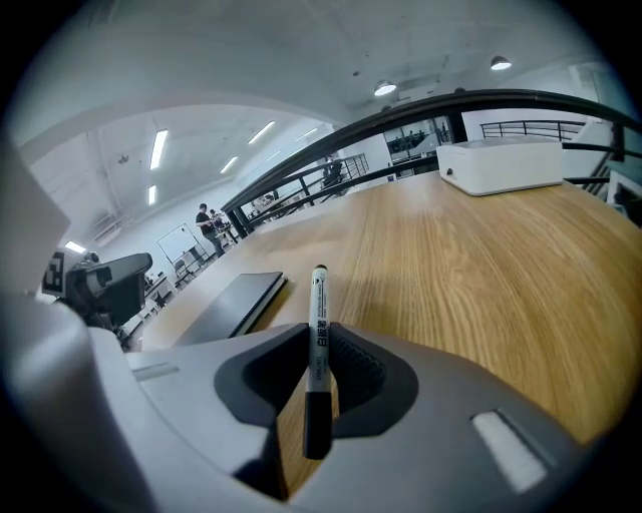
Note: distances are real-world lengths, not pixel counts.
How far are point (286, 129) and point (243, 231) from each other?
535.4 cm

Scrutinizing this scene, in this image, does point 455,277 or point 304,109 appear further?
point 304,109

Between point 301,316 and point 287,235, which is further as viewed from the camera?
point 287,235

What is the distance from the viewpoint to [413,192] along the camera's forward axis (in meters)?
0.329

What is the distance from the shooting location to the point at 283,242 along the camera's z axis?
411mm

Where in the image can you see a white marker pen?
[318,320]

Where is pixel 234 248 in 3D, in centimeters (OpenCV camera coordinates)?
(-42.6, -0.2, 68.3)

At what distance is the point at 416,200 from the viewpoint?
0.929 ft

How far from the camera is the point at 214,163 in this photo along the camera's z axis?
177.45 inches

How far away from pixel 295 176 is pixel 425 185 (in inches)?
76.81

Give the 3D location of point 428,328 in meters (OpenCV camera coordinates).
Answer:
(0.081, 0.059, 0.092)

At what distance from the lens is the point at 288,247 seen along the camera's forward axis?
0.360m

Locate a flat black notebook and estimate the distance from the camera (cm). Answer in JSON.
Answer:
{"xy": [238, 302], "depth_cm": 20.4}

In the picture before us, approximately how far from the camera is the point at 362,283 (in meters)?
0.164

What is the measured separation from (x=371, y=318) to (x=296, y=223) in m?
0.460

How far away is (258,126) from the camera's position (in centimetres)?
392.7

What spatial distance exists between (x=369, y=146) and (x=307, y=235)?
7.769 meters

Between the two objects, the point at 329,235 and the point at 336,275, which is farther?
the point at 329,235

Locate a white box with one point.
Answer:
(502, 165)

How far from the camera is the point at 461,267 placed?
0.383 feet
